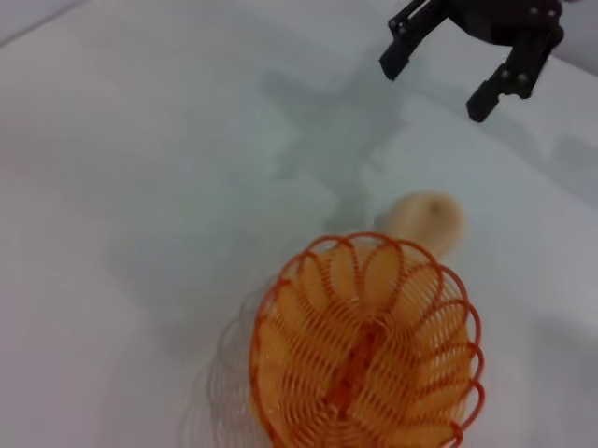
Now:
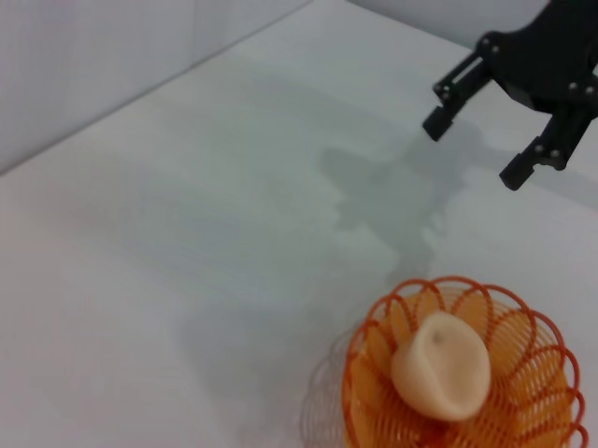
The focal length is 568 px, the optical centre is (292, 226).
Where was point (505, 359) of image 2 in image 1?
[412, 311]
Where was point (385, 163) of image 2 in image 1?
[306, 106]
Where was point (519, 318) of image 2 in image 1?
[427, 272]
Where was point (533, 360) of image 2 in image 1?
[437, 313]
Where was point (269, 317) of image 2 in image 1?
[178, 275]
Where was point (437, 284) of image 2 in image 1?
[352, 239]
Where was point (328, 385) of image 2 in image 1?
[238, 343]
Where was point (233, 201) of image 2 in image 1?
[140, 146]
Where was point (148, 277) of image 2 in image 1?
[43, 233]
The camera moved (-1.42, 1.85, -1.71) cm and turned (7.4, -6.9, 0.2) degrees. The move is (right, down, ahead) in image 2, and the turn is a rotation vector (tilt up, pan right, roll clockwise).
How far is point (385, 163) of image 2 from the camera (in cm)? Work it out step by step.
Same point in image 1: (306, 106)
Lens distortion: small
Corrected for the turn = (306, 106) rotated by (-7.4, 6.9, -0.2) degrees = (374, 180)
Disparity in y = 180 - 163 = 17 px
Pixels from centre = 180 - 226 = -46 px
Depth = (focal length × move down - pixels from centre × move ahead) / disparity = (568 × 1.85 - (-46) × (-1.71)) / 17 = (1050.8 - 78.66) / 17 = 972.14 / 17 = 57.2 cm
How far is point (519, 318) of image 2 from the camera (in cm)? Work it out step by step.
Same point in image 1: (427, 272)
Lens distortion: small
Corrected for the turn = (427, 272) rotated by (-7.4, 6.9, -0.2) degrees = (506, 350)
Disparity in y = 350 - 318 = 32 px
Pixels from centre = 350 - 226 = 124 px
Depth = (focal length × move down - pixels from centre × move ahead) / disparity = (568 × 1.85 - 124 × (-1.71)) / 32 = (1050.8 - (-212.04)) / 32 = 1262.84 / 32 = 39.5 cm
